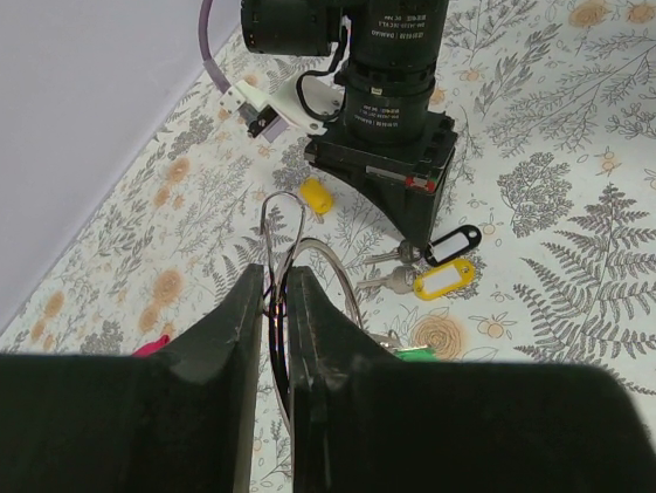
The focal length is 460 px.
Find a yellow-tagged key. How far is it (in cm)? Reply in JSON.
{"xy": [454, 275], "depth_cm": 35.9}
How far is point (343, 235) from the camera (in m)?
0.436
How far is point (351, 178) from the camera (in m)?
0.348
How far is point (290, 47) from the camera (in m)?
0.280
